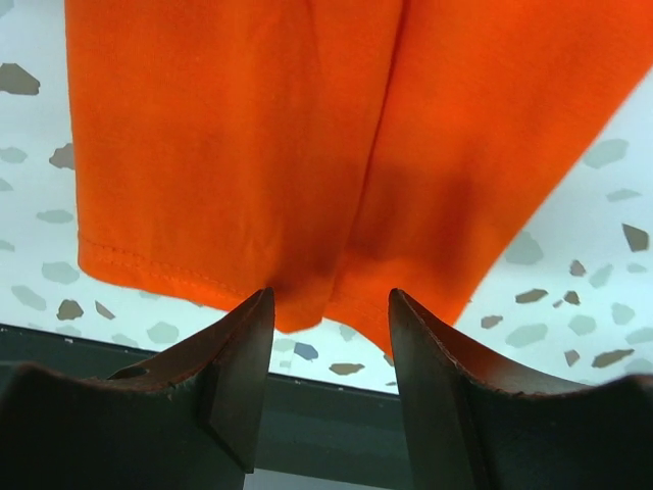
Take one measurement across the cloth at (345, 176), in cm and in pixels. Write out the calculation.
True size ≈ 17.2 cm
Edges: (78, 176), (563, 176)
Apparent size = 563 − 78 = 485 px
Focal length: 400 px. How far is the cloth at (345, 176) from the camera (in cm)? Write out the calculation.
Distance = focal length × true size / apparent size = 400 × 17.2 / 485 = 14.2 cm
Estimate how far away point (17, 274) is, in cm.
19.8
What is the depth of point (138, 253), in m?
0.157
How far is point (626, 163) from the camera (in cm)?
14.4
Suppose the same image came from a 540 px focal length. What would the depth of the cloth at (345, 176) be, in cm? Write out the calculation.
Distance = focal length × true size / apparent size = 540 × 17.2 / 485 = 19.2 cm
